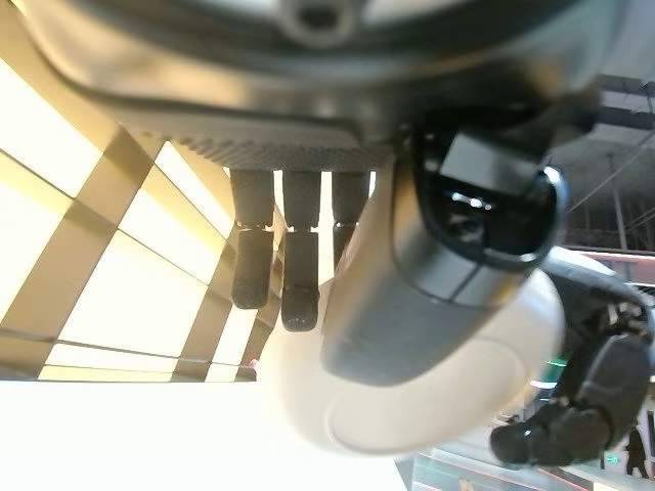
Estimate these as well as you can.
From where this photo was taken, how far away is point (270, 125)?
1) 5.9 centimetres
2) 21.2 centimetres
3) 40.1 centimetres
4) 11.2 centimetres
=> 1
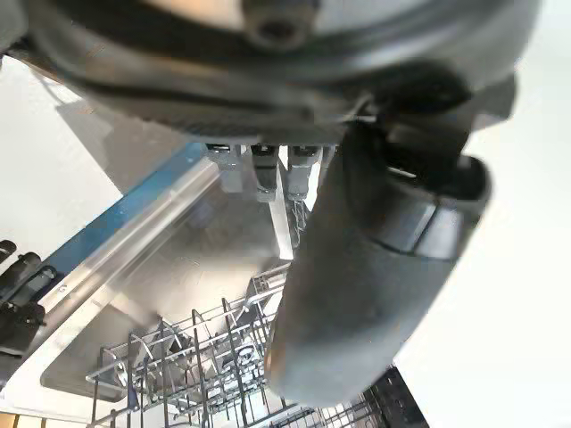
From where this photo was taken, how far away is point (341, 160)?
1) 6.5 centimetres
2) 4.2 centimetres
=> 1
